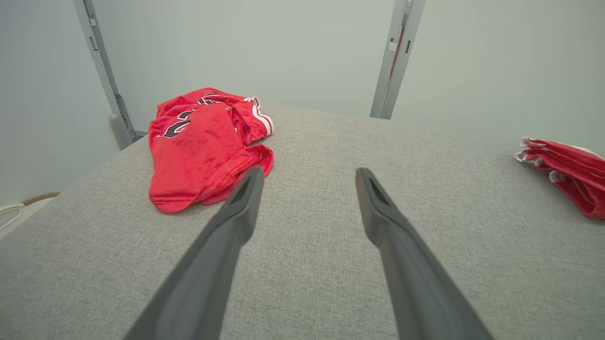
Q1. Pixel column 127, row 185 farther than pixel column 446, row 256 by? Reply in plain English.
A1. Along the optical axis, pixel column 127, row 185 lies beyond pixel column 446, row 256 by 60 mm.

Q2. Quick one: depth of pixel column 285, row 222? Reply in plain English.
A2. The range from the camera to pixel column 285, row 222 is 235 mm.

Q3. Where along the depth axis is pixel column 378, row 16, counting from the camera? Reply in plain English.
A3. The distance from the camera to pixel column 378, row 16 is 661 mm.

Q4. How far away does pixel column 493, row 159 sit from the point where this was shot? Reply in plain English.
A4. The camera sees pixel column 493, row 159 at a depth of 357 mm.

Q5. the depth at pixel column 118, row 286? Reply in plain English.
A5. From the lens, pixel column 118, row 286 is about 183 mm away.

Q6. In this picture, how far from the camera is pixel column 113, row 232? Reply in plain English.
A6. The camera sees pixel column 113, row 232 at a depth of 219 mm.

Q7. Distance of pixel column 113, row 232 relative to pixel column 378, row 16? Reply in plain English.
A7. Pixel column 378, row 16 and pixel column 113, row 232 are 779 mm apart.

